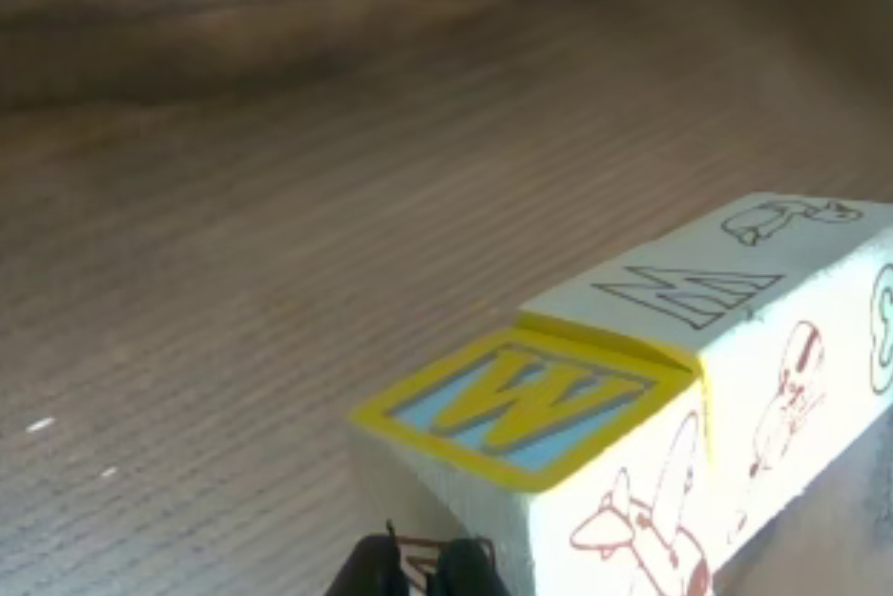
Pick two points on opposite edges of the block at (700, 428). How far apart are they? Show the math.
Physical span ≈ 3.9 cm
Edges: (550, 291), (783, 503)
Span in pixels = sqrt((783 - 550)^2 + (503 - 291)^2) = 315 px
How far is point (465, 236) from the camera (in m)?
0.251
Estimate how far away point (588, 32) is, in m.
0.281
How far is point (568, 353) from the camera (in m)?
0.109
